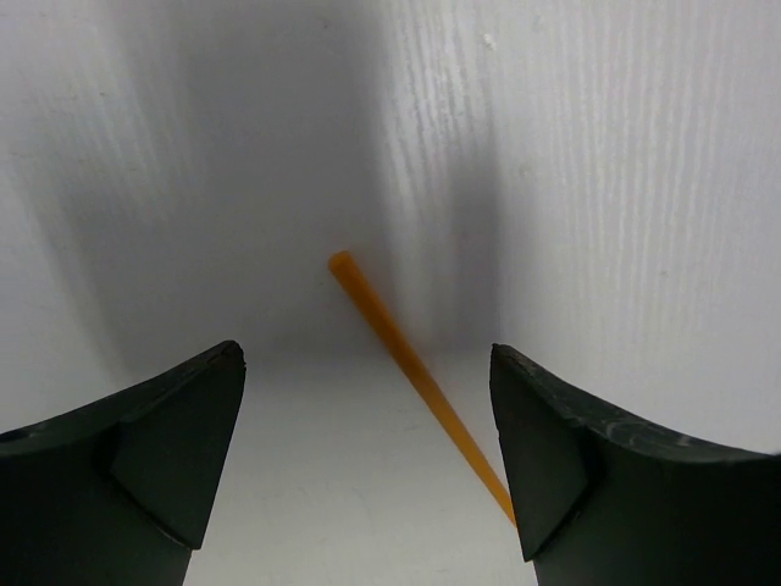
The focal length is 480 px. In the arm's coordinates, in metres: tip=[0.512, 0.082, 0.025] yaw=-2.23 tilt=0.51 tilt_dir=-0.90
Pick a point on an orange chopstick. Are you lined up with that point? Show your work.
Orange chopstick: pixel (343, 267)
Spot straight below the gripper: (361, 337)
Error right in the picture ≈ -0.005 m
Error up in the picture ≈ 0.025 m
Picture right, in the arm's axes = (cos(yaw), sin(yaw)) = (cos(-2.23), sin(-2.23)) = (-0.612, -0.790)
Picture up, in the arm's axes = (-sin(yaw), cos(yaw)) = (0.790, -0.612)
Move = error right × picture right + error up × picture up = -0.005 × (-0.612, -0.790) + 0.025 × (0.790, -0.612) = (0.023, -0.011) m
Target = tip + move = (0.512, 0.082) + (0.023, -0.011) = (0.535, 0.071) m
Distance to move = √(0.023² + (-0.011)²) = 0.025 m
Lined up (within 0.02 m)? 0.025 ≥ 0.02, so no
